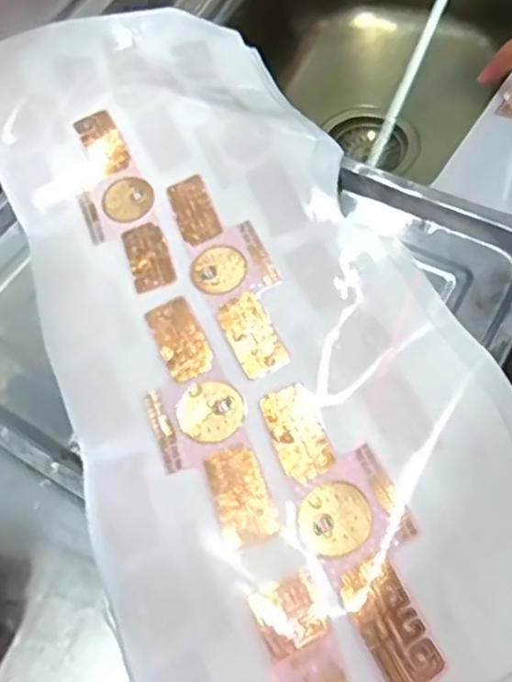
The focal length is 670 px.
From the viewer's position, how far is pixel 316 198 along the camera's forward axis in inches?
19.17

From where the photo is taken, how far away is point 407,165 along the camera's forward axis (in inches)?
26.69

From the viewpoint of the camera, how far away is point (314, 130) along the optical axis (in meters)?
0.514

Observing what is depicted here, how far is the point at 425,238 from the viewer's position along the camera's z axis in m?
0.459

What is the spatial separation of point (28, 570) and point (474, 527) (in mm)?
251

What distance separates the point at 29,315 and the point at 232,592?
24.9 centimetres

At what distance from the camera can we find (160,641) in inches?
14.45

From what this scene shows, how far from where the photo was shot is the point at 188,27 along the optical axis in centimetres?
63.1

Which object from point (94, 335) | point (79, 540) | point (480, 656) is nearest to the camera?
point (480, 656)

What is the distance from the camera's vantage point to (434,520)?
0.356 m

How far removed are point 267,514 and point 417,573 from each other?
8.7 cm

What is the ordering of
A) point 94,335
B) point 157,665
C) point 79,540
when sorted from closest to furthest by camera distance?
point 157,665 < point 79,540 < point 94,335

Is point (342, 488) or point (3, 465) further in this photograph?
point (3, 465)

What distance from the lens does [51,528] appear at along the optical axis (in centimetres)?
41.5

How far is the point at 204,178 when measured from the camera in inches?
20.52

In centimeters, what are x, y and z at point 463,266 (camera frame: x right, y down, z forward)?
(14.2, -5.1, 44.4)

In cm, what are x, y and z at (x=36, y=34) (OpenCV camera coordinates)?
(-19.4, -27.4, 60.7)

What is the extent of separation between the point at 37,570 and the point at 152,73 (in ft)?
1.339

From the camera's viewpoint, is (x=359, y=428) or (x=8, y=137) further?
(x=8, y=137)

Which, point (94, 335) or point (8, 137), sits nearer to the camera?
point (94, 335)

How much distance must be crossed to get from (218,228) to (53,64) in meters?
0.239

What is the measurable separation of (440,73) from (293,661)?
1.960 feet

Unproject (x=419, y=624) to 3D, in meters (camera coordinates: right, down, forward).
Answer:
(0.081, 0.138, 0.334)
